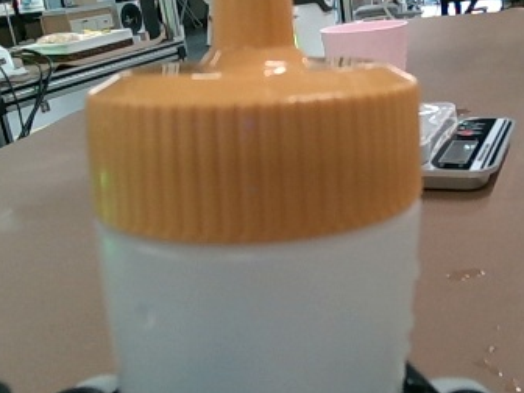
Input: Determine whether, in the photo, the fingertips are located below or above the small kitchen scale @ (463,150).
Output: below
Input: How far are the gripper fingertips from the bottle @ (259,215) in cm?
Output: 9.9
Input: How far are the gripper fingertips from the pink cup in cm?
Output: 35.4
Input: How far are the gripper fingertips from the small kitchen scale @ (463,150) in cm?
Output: 34.4
